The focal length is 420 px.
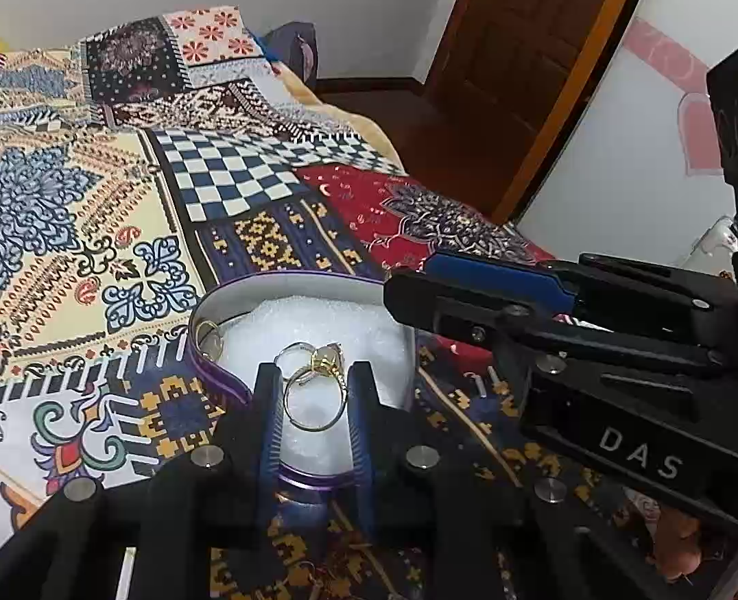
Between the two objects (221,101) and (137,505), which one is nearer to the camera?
(137,505)

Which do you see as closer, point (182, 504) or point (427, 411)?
point (182, 504)

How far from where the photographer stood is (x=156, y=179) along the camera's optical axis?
0.236 m

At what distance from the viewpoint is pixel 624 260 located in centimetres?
15.3

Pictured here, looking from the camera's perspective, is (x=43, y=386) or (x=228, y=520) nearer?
(x=228, y=520)

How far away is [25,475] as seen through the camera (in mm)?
120

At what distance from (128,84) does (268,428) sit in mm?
569

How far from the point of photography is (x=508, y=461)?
0.584 ft

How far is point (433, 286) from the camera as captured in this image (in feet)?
0.443

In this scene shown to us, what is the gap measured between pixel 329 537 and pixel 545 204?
3.946 ft

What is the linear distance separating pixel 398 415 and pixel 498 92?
193.9 centimetres

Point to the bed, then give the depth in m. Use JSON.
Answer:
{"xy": [8, 241], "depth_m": 0.172}

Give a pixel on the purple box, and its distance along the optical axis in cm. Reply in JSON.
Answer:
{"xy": [221, 378], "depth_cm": 15.5}

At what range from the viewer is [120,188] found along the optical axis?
219mm

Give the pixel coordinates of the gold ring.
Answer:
[313,402]

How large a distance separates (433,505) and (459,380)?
14.3cm

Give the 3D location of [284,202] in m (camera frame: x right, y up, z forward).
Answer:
(-0.053, 0.062, 0.258)

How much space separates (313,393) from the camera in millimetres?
168

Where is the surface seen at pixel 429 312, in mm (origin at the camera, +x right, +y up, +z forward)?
(20, -4, 137)

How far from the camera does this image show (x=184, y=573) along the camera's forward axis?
48 millimetres
